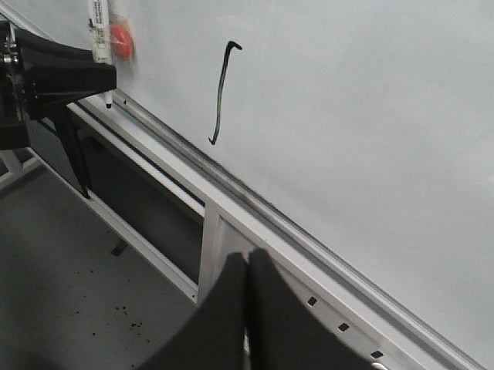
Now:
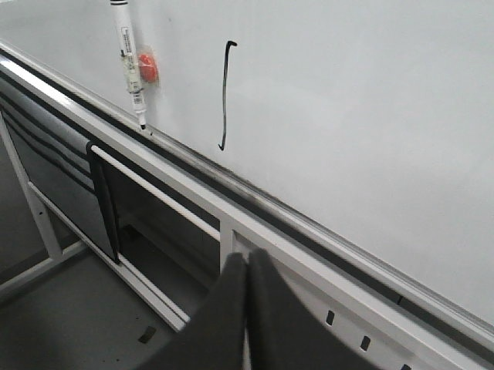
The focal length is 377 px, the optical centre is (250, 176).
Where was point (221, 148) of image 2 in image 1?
[212, 142]
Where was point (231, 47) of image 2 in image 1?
[234, 49]
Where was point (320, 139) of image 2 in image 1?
[332, 172]
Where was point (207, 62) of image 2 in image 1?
[200, 54]
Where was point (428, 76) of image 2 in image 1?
[475, 157]
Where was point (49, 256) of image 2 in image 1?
[9, 170]
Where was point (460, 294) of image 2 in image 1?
[449, 329]
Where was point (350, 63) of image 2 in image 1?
[383, 115]
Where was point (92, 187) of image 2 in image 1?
[53, 129]
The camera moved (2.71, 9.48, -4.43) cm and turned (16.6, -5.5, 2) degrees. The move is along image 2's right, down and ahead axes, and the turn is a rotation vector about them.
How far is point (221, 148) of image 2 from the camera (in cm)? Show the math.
In image 1: (212, 142)
Lens distortion: small
With the camera's turn undone = (212, 142) rotated by (-16.6, 5.5, -2) degrees = (249, 253)
Disparity in y = 253 - 148 = 105 px
Pixels from centre = 253 - 176 = 77 px
Depth = (focal length * move down - pixels from centre * move ahead) / disparity = (377 * 9.48 - 77 * (-4.43)) / 105 = (3573.96 - (-341.11)) / 105 = 3915.07 / 105 = 37.3 cm
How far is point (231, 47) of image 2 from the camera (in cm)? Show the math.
In image 1: (234, 49)
Lens distortion: small
With the camera's turn undone = (234, 49) rotated by (-16.6, 5.5, -2) degrees = (268, 163)
Disparity in y = 163 - 47 = 116 px
Pixels from centre = 163 - 176 = -13 px
Depth = (focal length * move down - pixels from centre * move ahead) / disparity = (377 * 9.48 - (-13) * (-4.43)) / 116 = (3573.96 - 57.59) / 116 = 3516.37 / 116 = 30.3 cm
